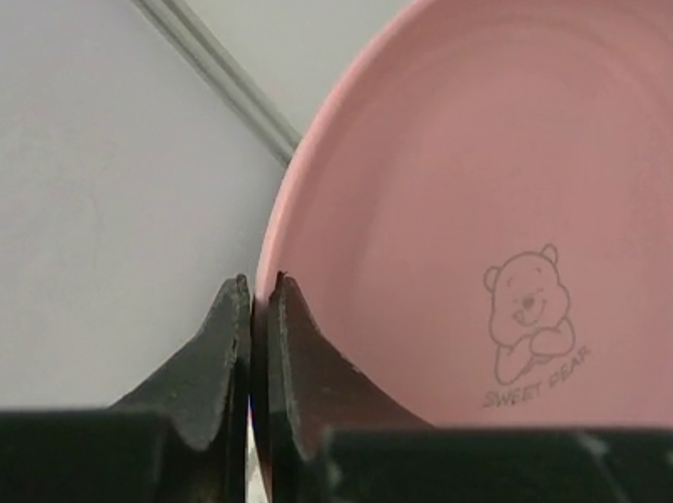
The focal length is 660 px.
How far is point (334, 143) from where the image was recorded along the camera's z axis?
14.6 cm

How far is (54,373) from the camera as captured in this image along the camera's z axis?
0.606 meters

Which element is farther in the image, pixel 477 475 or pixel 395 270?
pixel 395 270

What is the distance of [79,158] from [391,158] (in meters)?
0.520

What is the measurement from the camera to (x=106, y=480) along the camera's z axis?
0.107ft

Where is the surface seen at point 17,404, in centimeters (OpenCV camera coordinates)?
(-29.0, 14.0, 58.1)

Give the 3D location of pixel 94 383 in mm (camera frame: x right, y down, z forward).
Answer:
(-239, 130, 640)

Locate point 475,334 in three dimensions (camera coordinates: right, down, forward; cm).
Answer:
(3.8, 2.3, 18.8)

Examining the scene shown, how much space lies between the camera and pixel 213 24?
0.668 m

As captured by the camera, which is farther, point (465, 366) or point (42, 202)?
point (42, 202)

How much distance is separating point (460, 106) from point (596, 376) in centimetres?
9.8

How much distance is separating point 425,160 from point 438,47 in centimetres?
2.8

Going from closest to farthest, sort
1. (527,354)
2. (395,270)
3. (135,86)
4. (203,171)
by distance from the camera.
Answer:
(395,270) < (527,354) < (135,86) < (203,171)

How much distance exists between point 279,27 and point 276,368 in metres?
0.594

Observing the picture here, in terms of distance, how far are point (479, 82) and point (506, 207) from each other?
0.118 ft

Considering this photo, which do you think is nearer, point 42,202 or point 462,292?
point 462,292

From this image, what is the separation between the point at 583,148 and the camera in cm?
19.9

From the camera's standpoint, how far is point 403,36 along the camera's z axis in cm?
14.8

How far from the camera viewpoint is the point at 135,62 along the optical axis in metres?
0.647

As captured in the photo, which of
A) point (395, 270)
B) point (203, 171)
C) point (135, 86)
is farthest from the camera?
point (203, 171)

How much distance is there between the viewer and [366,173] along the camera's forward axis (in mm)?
160

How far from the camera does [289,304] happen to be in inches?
4.71

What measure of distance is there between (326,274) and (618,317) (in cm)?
11.0
